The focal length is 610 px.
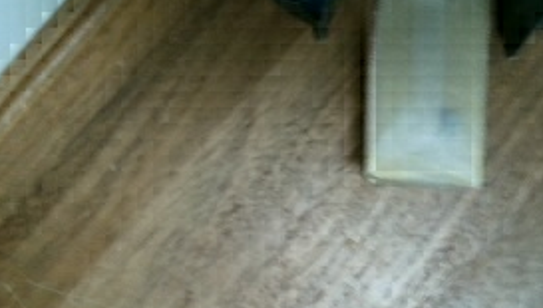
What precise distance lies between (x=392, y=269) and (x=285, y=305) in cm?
3.6

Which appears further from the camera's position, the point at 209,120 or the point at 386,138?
the point at 209,120

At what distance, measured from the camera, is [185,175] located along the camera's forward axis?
20.3cm

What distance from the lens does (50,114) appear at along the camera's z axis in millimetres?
209

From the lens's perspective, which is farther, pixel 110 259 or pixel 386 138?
pixel 110 259

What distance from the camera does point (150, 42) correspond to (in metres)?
0.21

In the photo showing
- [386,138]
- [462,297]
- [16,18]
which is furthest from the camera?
[16,18]

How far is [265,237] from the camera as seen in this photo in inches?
7.88

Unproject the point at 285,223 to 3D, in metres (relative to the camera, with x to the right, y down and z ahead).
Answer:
(0.005, 0.023, 0.200)

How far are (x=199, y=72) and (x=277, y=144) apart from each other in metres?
0.04

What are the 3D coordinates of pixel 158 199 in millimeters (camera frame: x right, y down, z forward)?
(-37, 15, 204)

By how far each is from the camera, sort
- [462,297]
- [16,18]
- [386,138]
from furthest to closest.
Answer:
[16,18]
[462,297]
[386,138]

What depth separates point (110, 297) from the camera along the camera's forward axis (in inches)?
8.04

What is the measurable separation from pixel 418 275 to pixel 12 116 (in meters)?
0.14

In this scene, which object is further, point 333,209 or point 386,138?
point 333,209

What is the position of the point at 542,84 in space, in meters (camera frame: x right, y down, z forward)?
(0.086, -0.022, 0.193)

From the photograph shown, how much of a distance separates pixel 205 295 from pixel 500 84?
11.7cm

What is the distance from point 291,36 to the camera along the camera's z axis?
0.660 ft

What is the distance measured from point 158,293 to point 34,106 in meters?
0.07

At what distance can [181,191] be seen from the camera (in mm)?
203

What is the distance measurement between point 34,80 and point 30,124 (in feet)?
0.05

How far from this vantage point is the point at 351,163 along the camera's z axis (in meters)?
0.20

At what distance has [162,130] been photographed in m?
0.20
